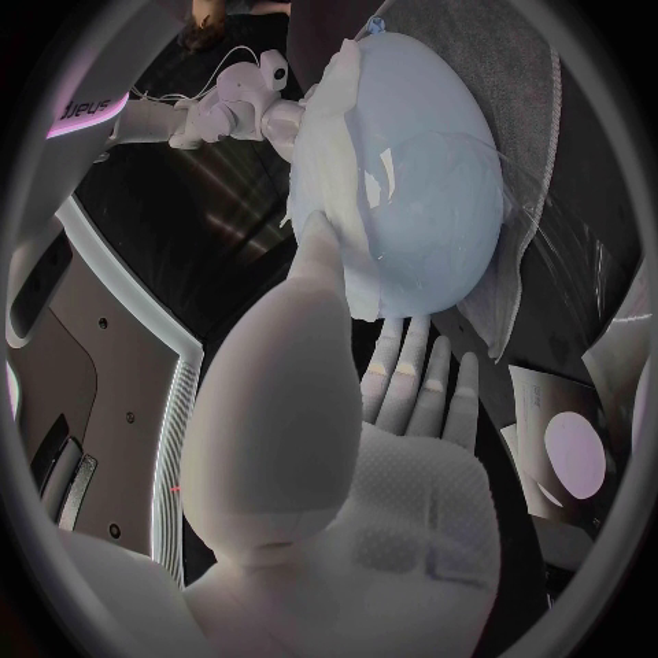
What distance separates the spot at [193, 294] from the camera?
123 cm.

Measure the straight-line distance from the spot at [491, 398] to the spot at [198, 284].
163 cm.

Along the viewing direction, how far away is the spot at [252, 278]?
125 cm.

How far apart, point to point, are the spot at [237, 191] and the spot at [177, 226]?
49 cm.

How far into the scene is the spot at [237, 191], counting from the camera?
83 cm.

